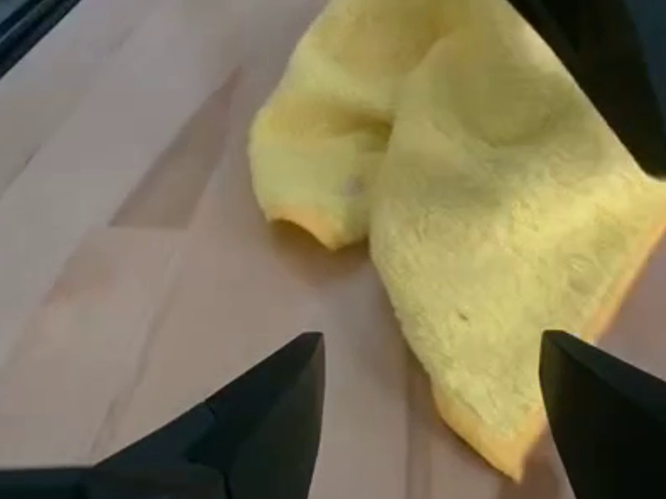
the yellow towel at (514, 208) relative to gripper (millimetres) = 31 right, then 10 up, then 73 forward
